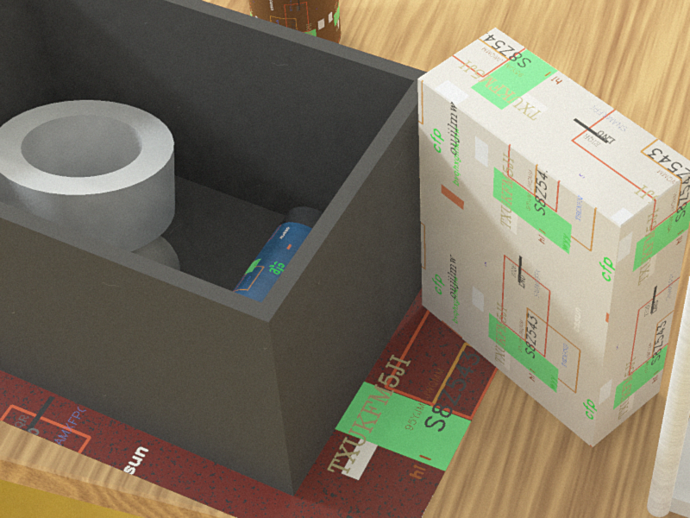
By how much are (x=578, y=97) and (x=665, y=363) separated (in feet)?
0.709

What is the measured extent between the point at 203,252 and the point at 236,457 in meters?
0.176

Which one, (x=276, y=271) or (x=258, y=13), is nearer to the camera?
(x=276, y=271)

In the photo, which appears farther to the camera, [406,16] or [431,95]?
[406,16]

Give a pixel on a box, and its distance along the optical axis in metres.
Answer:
(549,231), 0.846 metres

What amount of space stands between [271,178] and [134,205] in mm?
118

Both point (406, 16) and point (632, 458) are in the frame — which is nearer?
point (632, 458)

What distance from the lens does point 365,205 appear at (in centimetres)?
87.8

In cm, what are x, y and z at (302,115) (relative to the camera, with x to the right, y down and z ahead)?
(-2.7, -9.0, 98.5)

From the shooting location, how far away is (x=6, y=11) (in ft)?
3.327

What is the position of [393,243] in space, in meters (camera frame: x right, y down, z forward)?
(0.029, -0.009, 0.947)

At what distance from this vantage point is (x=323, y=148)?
1000 millimetres

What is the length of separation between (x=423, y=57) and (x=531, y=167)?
36.4 cm

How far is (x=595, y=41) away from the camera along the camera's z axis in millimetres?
1174

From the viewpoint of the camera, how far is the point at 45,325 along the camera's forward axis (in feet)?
3.049

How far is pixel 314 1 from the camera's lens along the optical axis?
44.19 inches

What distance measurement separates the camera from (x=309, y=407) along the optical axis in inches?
35.70

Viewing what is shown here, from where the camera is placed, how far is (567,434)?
95.4cm
